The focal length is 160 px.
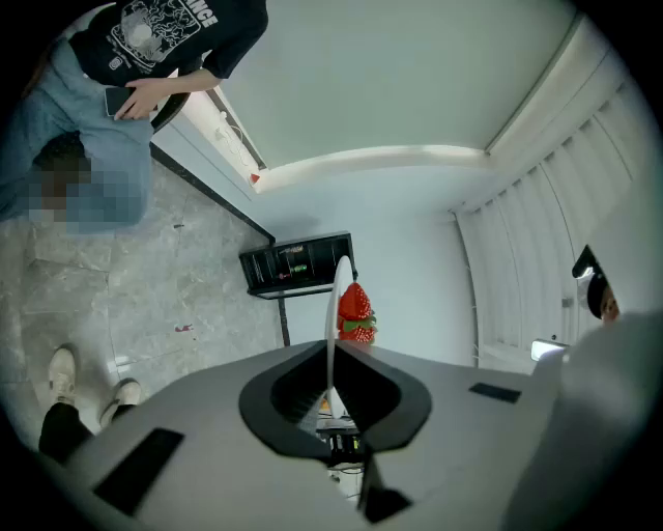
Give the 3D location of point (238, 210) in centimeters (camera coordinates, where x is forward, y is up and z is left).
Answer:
(134.1, 53.3, 90.1)

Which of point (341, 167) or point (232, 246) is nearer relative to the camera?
point (341, 167)

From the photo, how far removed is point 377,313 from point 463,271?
4.022 feet

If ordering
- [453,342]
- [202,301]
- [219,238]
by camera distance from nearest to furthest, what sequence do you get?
1. [202,301]
2. [219,238]
3. [453,342]

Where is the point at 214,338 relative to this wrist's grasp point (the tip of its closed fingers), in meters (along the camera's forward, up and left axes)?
(0.800, -0.478, 0.848)

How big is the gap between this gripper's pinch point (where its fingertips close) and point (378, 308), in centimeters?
181.2

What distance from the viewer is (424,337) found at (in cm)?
159.3

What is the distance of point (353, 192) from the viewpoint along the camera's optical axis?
1282 millimetres

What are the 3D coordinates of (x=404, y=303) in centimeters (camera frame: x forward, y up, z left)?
(172.2, -45.5, -86.0)

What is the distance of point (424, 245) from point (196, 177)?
2.371 meters

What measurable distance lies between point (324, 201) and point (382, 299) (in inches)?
49.76

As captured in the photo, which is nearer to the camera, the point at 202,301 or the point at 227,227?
the point at 202,301

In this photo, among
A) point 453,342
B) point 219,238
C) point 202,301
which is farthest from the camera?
point 453,342

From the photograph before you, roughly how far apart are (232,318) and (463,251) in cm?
265.6

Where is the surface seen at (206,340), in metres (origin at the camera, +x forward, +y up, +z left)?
(0.832, -0.515, 0.848)

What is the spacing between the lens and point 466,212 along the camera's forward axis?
64.06 inches

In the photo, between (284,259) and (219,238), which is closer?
(219,238)

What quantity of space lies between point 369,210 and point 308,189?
2.437ft

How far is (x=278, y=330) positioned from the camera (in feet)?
6.192

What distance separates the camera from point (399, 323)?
1.692m

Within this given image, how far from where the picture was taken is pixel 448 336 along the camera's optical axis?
1.524 m

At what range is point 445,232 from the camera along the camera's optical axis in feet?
5.755

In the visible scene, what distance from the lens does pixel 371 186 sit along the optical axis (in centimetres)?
121.4

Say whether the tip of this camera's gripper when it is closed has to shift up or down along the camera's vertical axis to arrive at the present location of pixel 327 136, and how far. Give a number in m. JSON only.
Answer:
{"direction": "up", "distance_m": 0.916}

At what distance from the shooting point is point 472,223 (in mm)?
1586

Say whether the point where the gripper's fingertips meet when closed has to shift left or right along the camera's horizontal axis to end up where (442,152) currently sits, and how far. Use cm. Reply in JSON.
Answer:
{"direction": "right", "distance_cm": 86.7}

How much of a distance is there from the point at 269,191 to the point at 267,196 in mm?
78
